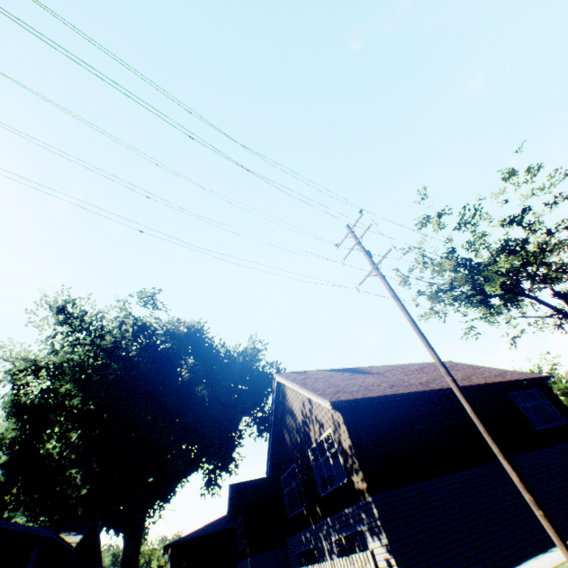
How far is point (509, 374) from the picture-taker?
18.4m

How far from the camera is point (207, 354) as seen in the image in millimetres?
34102

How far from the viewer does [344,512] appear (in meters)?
11.7

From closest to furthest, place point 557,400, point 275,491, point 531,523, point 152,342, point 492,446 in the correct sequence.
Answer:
point 492,446
point 531,523
point 557,400
point 275,491
point 152,342

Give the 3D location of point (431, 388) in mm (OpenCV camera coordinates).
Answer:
(7554, 5394, 14699)

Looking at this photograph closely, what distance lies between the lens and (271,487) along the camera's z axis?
91.1 ft

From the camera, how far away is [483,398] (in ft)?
51.0

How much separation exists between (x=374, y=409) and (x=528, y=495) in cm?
688

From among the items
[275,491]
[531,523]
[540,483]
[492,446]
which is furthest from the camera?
[275,491]

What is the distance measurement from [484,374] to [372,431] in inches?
434

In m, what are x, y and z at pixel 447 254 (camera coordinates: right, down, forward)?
(14.47, -2.54, 25.46)

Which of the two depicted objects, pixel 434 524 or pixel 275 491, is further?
pixel 275 491

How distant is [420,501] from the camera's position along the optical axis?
421 inches

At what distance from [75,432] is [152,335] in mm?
10710

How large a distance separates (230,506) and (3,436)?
21.6 metres

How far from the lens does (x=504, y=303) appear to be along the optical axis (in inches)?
1162

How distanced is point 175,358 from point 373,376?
23.0 meters

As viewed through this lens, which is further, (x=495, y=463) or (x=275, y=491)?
(x=275, y=491)

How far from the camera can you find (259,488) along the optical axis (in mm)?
27598

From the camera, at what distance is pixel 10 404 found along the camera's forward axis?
920 inches

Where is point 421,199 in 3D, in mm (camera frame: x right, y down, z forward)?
(12870, -7826, 26985)

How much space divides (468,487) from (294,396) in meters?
8.71

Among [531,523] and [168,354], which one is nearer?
[531,523]
